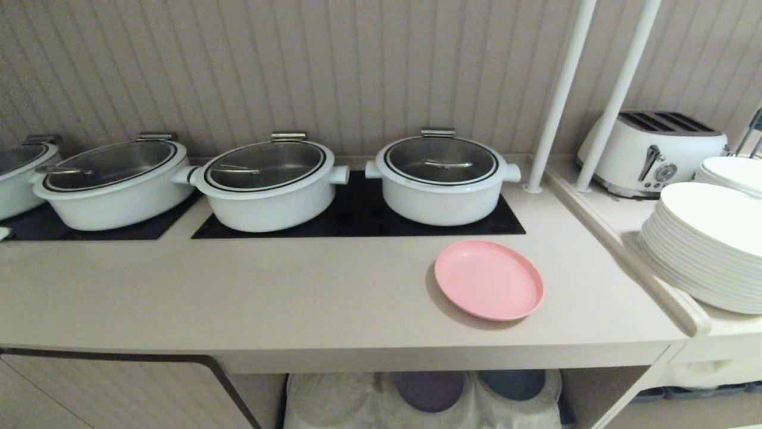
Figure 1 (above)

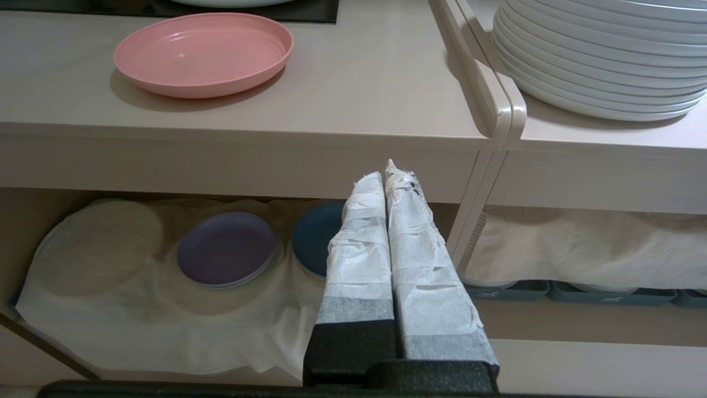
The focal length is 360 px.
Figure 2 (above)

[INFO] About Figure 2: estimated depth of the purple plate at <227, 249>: 74.7 cm.
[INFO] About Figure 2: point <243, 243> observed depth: 75.6 cm.
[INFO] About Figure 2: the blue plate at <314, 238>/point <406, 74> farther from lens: The blue plate at <314, 238>.
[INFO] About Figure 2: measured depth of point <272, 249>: 71.8 cm.
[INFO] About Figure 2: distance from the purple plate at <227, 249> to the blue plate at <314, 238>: 18.3 cm.
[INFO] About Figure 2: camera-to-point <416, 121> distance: 35.8 cm.
